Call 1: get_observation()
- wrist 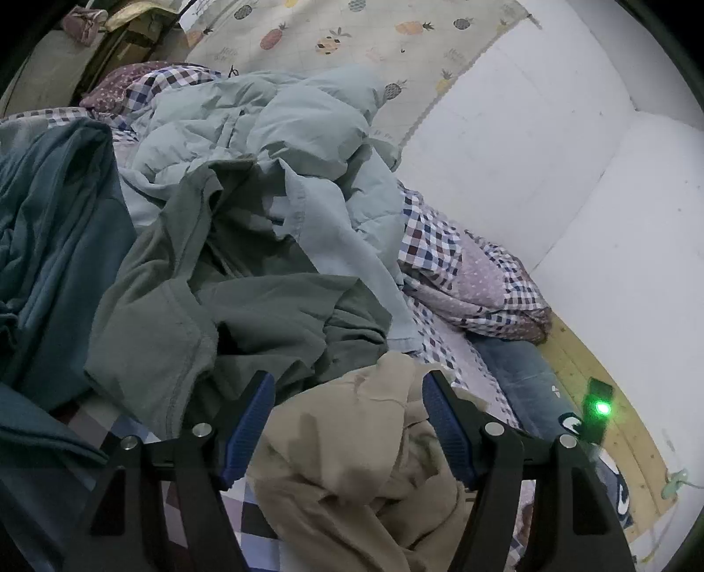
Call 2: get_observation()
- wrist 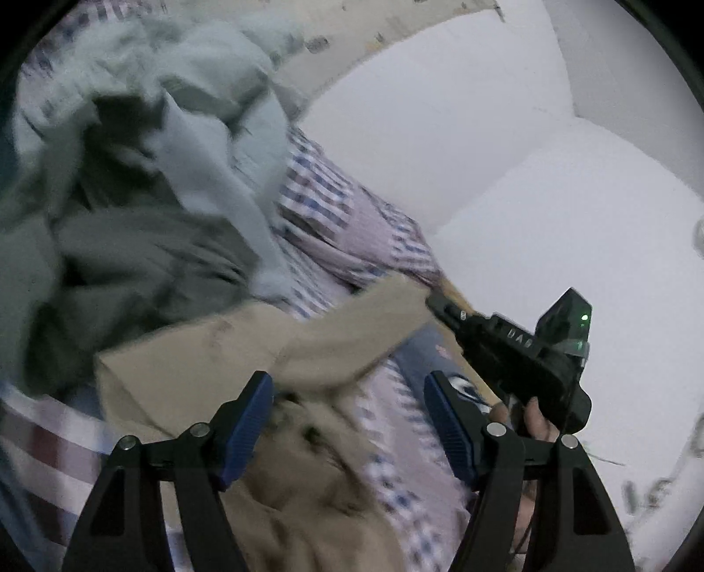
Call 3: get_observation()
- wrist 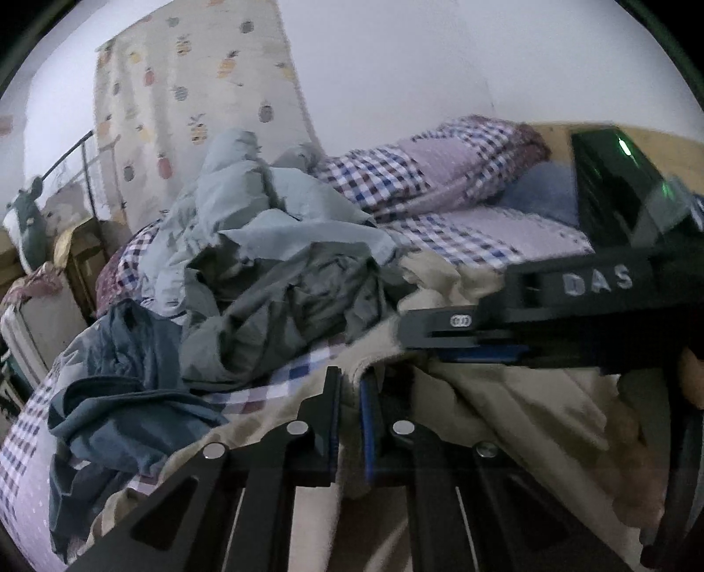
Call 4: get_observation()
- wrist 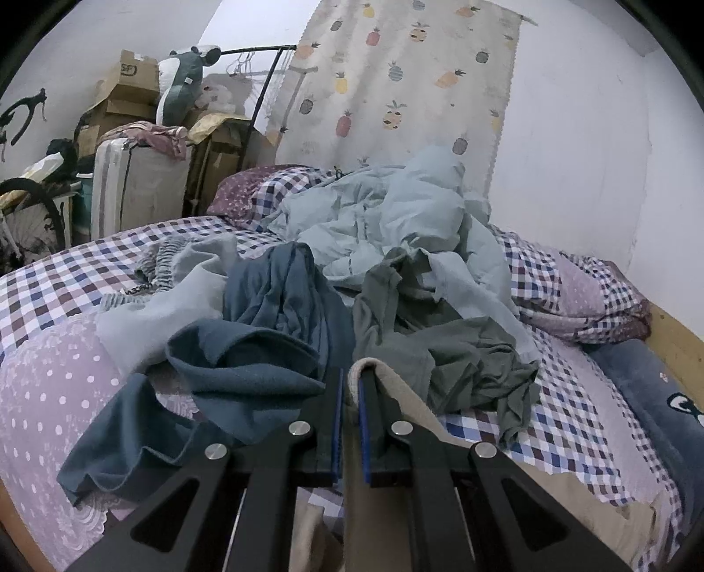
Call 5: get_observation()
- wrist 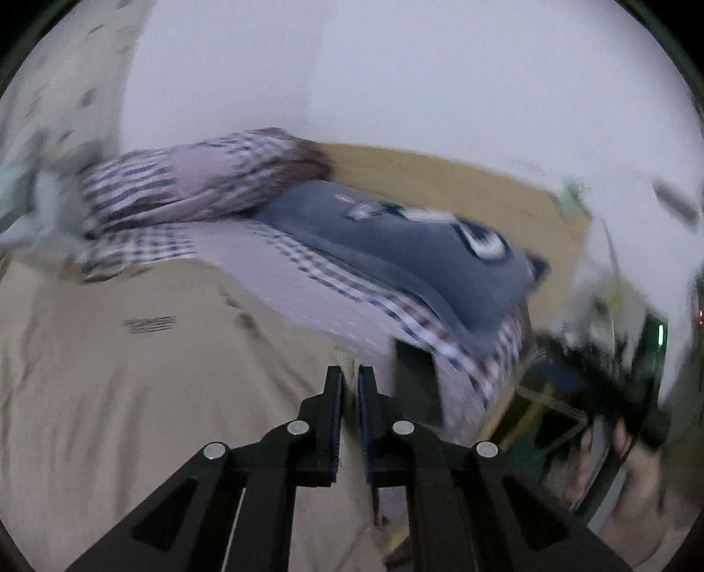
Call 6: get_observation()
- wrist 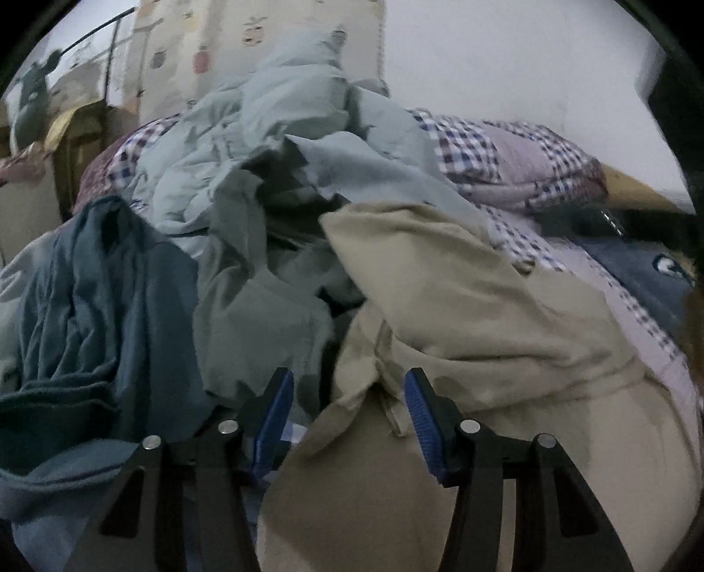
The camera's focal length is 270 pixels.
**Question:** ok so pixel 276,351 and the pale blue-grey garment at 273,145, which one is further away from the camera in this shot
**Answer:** pale blue-grey garment at 273,145

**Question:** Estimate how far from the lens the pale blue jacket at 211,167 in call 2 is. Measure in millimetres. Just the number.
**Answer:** 258

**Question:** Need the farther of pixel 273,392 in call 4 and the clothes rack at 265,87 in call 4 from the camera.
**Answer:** clothes rack at 265,87 in call 4

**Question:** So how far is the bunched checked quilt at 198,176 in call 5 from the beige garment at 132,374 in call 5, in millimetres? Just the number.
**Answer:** 754

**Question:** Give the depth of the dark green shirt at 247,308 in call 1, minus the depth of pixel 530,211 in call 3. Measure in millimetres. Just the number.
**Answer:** -578

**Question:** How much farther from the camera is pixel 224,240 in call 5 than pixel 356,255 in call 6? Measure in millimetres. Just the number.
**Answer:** 514

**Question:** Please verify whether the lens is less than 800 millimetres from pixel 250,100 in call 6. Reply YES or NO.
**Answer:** YES

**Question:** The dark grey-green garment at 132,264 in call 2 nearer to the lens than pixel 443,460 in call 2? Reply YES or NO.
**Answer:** YES

